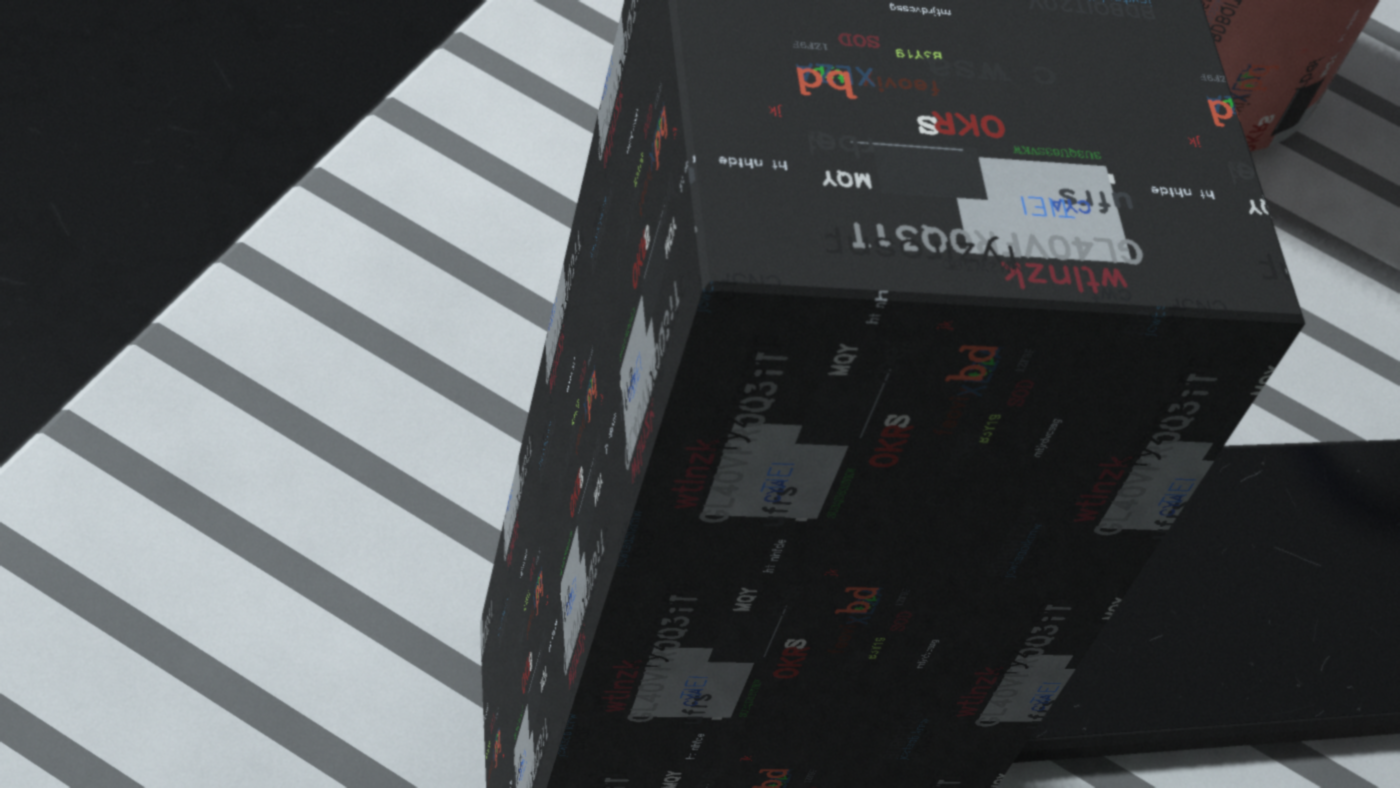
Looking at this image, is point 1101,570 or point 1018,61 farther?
point 1101,570

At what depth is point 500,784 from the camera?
40.3 centimetres

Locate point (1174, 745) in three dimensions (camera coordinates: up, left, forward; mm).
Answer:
(-73, -99, 457)

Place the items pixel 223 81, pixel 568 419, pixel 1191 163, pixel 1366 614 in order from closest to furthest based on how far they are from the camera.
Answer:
pixel 1191 163 → pixel 568 419 → pixel 1366 614 → pixel 223 81

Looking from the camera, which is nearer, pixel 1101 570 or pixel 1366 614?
pixel 1101 570

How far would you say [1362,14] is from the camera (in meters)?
0.542

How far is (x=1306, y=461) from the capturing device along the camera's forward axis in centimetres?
50.6

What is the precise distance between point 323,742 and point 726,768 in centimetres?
10.7

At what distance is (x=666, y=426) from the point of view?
0.272 metres

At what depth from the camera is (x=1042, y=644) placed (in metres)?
0.326

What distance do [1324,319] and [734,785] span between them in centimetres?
25.7

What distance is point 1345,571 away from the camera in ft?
1.604

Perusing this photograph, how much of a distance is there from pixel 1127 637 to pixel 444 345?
0.529ft

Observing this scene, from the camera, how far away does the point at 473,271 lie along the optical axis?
0.501 metres

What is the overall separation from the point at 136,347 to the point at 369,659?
90mm

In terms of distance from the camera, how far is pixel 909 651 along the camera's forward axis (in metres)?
0.324

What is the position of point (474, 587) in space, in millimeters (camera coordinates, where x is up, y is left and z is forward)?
(-40, 46, 451)

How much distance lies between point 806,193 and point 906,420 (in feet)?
0.109

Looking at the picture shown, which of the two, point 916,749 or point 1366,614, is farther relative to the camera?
point 1366,614

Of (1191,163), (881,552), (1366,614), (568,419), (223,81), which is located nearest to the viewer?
(1191,163)

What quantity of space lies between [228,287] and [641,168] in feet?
0.708

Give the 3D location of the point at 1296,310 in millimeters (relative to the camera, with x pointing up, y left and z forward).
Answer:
(10, -72, 267)

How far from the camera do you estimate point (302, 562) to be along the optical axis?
447 millimetres
